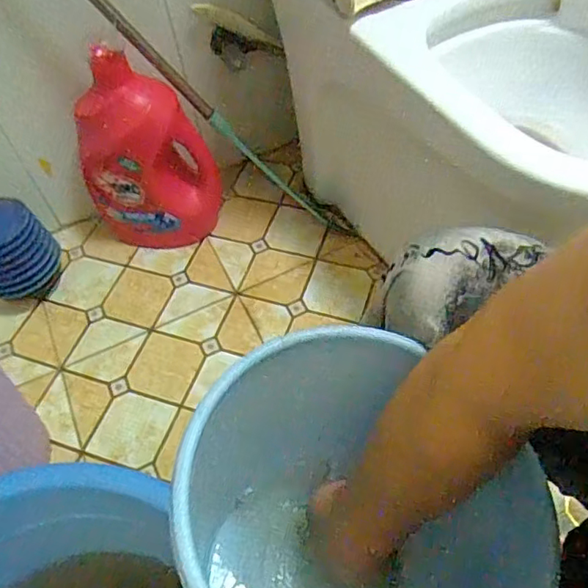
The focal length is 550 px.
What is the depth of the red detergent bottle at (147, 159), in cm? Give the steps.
Edges: (91, 47), (190, 245)
Physical span ≈ 36.5 cm
Span in the image = √((190 − 91)² + (245 − 47)²) = 221 px
Distance from the camera = focal length × physical span / span in the image = 550 × 36.5 / 221 = 90.8 cm
